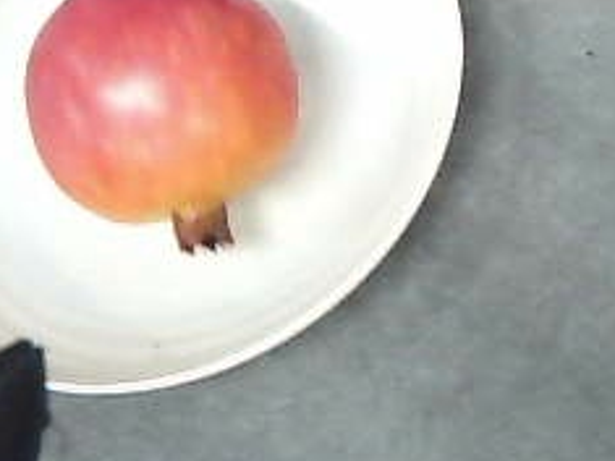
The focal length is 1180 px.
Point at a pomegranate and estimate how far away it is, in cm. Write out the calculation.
Location: (160, 82)
Edges: (37, 35), (279, 156)
Apparent span = √((279 − 37)² + (156 − 35)²) = 271 px
True span ≈ 7.6 cm
Depth = focal length × true span / apparent span = 1180 × 7.6 / 271 = 33.1 cm
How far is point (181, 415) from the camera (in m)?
0.356
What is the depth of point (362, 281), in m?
0.367
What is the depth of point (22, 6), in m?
0.420
